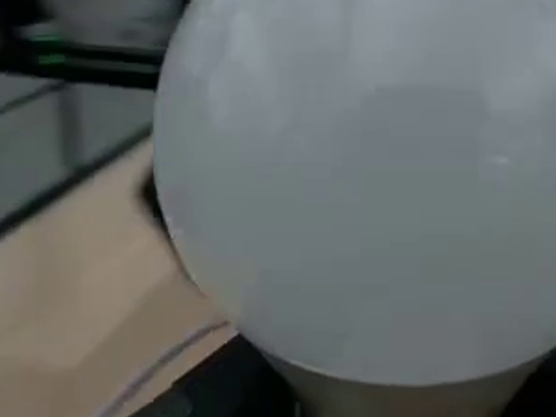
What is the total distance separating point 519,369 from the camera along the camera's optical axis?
6.2 centimetres

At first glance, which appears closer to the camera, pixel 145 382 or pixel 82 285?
pixel 145 382

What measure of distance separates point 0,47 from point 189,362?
0.50m

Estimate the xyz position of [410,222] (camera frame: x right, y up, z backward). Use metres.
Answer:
(0.013, -0.001, -0.058)

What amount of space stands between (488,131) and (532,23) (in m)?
0.01

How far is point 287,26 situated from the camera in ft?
0.20

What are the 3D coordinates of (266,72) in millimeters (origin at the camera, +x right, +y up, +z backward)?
(-1, 13, -62)

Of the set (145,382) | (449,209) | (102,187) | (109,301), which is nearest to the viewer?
(449,209)

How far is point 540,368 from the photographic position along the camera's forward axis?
80 mm

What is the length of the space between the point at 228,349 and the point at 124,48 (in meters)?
0.59

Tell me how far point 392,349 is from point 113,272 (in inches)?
11.91

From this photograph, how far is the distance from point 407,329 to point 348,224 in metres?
0.01

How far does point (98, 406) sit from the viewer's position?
260 millimetres

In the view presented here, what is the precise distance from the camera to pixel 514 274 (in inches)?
2.30

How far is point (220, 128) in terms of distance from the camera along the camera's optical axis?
2.50 inches

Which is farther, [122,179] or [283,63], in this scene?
[122,179]

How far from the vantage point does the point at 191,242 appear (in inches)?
2.69

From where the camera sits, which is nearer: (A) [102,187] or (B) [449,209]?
(B) [449,209]

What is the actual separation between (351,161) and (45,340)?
275 millimetres

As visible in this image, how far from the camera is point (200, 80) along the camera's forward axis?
6.5cm

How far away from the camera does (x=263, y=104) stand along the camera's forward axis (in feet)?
0.20

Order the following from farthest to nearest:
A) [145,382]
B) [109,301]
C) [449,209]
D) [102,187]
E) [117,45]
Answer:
1. [117,45]
2. [102,187]
3. [109,301]
4. [145,382]
5. [449,209]

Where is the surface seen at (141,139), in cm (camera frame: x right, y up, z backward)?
(-10.8, 5.5, -50.6)
